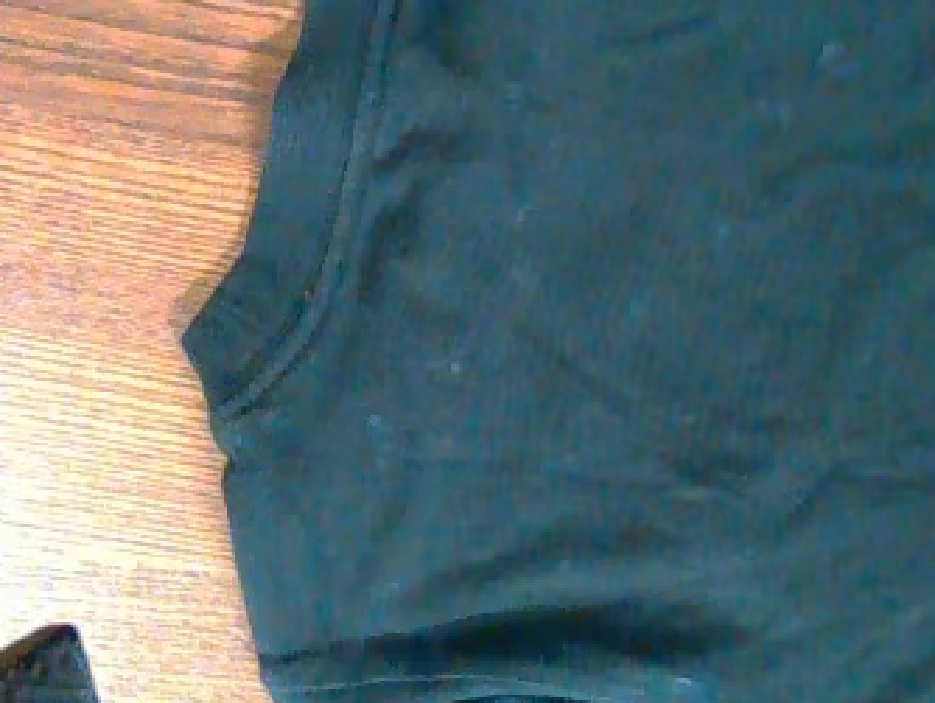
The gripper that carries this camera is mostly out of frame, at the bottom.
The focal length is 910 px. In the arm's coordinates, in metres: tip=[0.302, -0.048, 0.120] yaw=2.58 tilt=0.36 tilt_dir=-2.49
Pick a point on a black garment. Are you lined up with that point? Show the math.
Black garment: at (824, 309)
Spot straight below the gripper: (469, 421)
Gap right in the picture ≈ 0.090 m
Gap up in the picture ≈ 0.027 m
Picture right, in the arm's axes = (cos(yaw), sin(yaw)) = (cos(2.58), sin(2.58)) = (-0.846, 0.533)
Picture up, in the arm's axes = (-sin(yaw), cos(yaw)) = (-0.533, -0.846)
Move = gap right × picture right + gap up × picture up = 0.090 × (-0.846, 0.533) + 0.027 × (-0.533, -0.846) = (-0.091, 0.025) m
Goal = tip + move = (0.302, -0.048) + (-0.091, 0.025) = (0.211, -0.023) m
Distance to move = √((-0.091)² + 0.025²) = 0.094 m
Lined up (within 0.02 m)? 0.094 ≥ 0.02, so no
